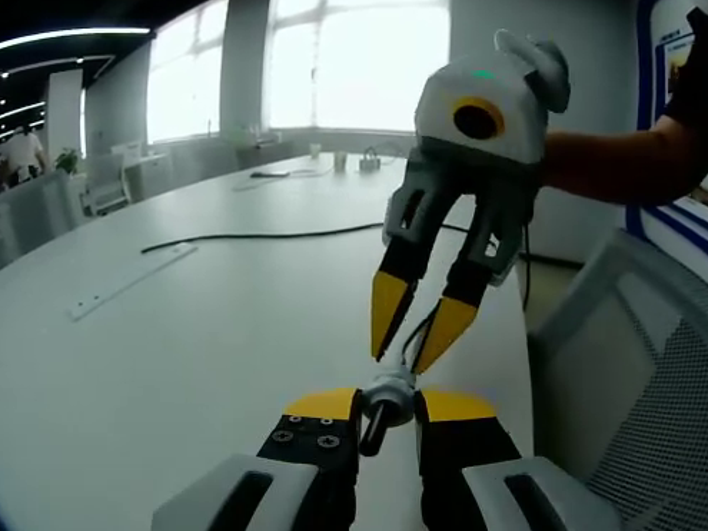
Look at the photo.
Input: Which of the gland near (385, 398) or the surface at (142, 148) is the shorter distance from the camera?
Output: the gland near (385, 398)
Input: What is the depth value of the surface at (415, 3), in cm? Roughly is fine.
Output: 176cm
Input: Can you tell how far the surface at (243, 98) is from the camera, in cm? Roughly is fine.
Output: 268cm
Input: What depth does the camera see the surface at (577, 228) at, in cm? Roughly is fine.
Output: 205cm
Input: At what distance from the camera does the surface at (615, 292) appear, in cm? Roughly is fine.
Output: 21cm
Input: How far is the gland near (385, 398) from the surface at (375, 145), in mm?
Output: 2557mm
